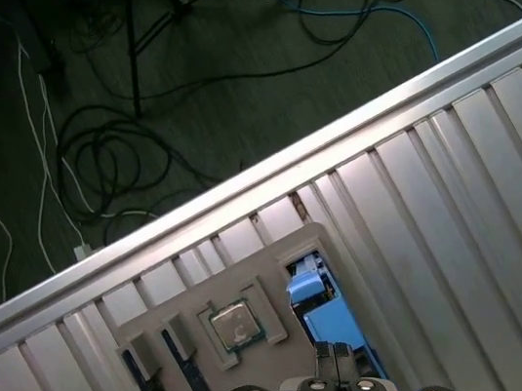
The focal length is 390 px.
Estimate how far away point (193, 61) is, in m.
1.181
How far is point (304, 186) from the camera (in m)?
0.345
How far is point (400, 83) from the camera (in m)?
1.171
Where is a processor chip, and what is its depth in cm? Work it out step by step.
Location: (235, 325)
Endpoints: (226, 308), (246, 344)
Size in the image = √((246 - 226)² + (344 - 308)²) = 41 px
Actual size ≈ 3.6 cm
Distance = focal length · actual size / size in the image = 390 · 3.6 / 41 = 34.2 cm
